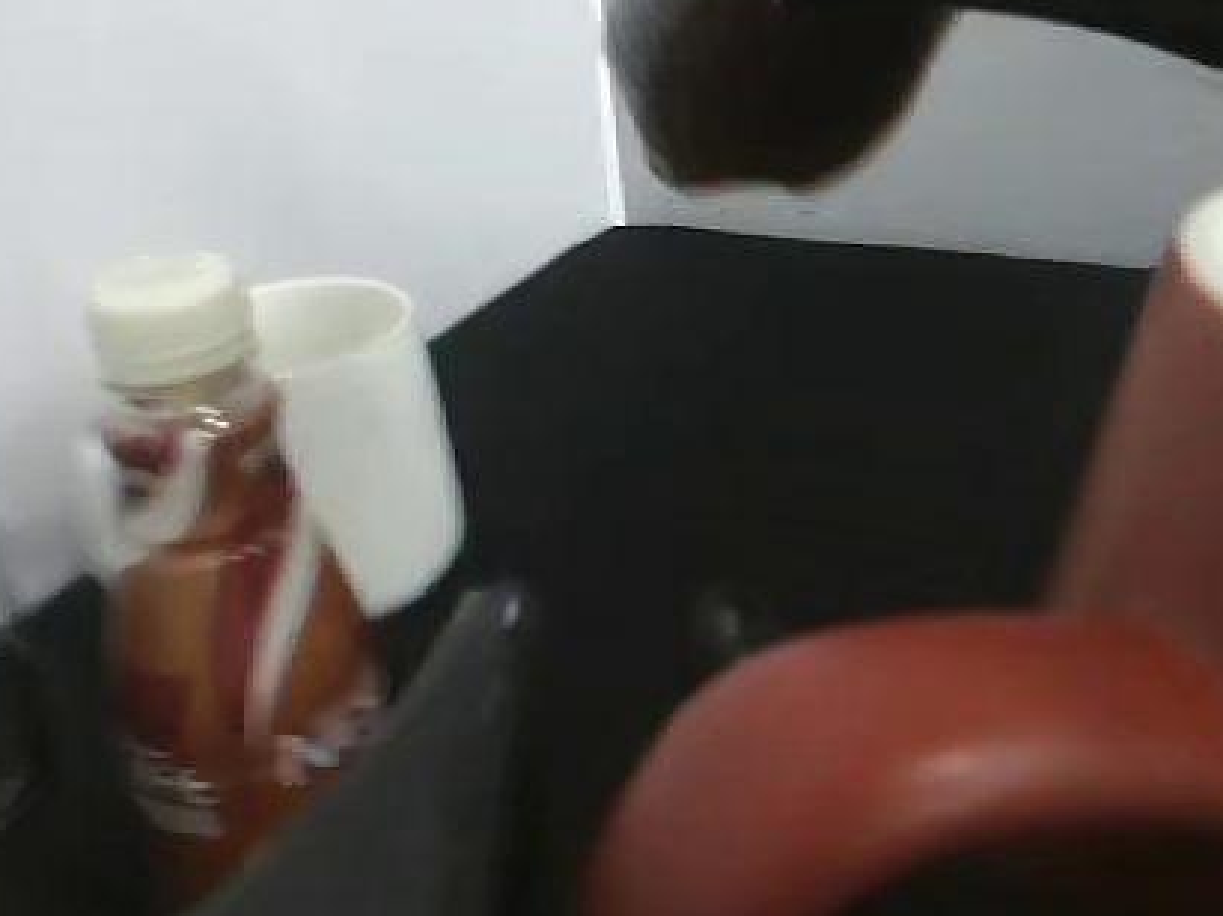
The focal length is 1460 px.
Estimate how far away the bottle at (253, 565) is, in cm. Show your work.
Real size: about 4.5 cm
Edge pixels: (113, 591), (330, 551)
Size in pixels = sqrt((330 - 113)^2 + (591 - 551)^2) = 221 px
Distance from the camera = focal length * real size / size in pixels = 1460 * 4.5 / 221 = 29.7 cm
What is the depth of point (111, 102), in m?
0.50
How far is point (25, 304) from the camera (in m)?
0.48
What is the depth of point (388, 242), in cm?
63.7
